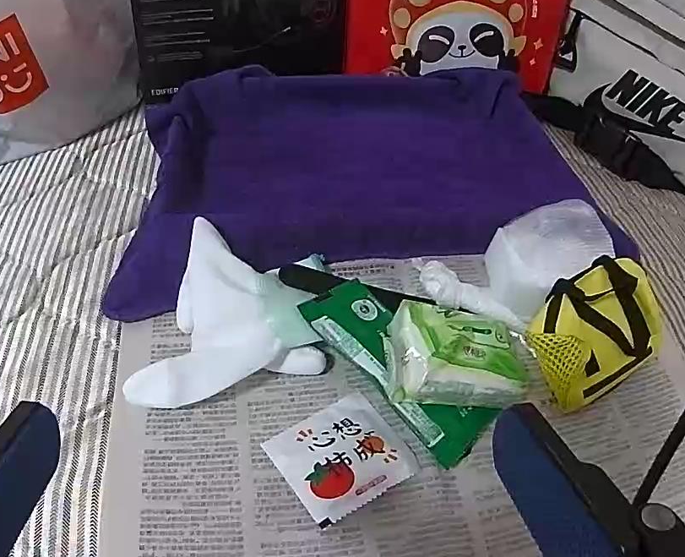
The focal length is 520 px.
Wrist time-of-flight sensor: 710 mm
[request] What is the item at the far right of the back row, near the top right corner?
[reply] A white Nike bag with a black strap
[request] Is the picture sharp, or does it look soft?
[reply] It looks a bit soft and grainy, but the main objects are still easy to make out.
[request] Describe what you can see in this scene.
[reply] A group of small items, including a white cloth-like object, green packets and a small yellow bag, lies on a sheet of newspaper on a striped bedcover. Behind them a purple cloth is draped over something, with boxes and bags at the back. Two dark blue gripper fingers show at the bottom corners.
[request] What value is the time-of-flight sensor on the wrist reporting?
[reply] 710 mm
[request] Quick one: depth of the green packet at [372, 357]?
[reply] 29.3 cm.
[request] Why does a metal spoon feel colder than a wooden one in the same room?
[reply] Metal conducts heat away from your hand faster than wood does.
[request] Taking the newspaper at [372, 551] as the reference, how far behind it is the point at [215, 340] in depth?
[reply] 6.3 cm.
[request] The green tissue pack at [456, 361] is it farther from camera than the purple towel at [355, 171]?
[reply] No.
